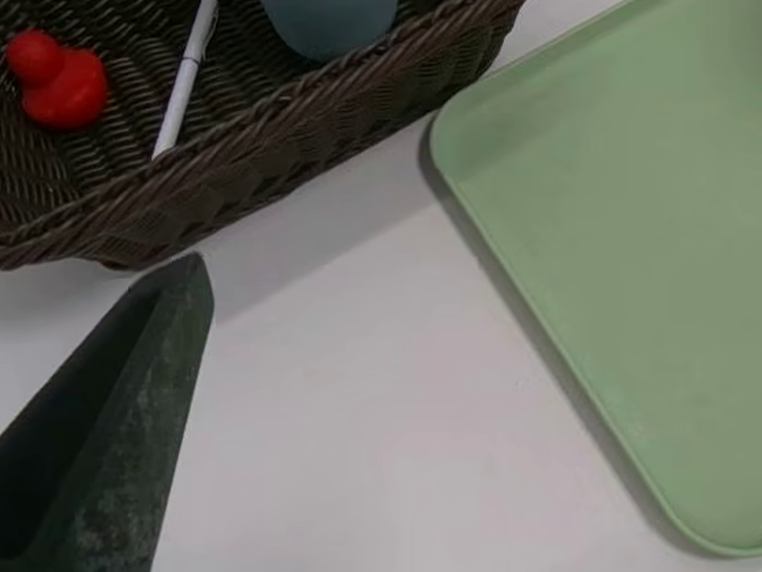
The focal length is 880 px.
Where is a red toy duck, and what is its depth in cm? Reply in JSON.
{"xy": [62, 77], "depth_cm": 45.6}
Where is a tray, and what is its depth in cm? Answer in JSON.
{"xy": [754, 138], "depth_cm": 43.5}
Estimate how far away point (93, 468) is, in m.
0.083
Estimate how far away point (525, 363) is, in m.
0.411
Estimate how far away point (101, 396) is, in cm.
9.3
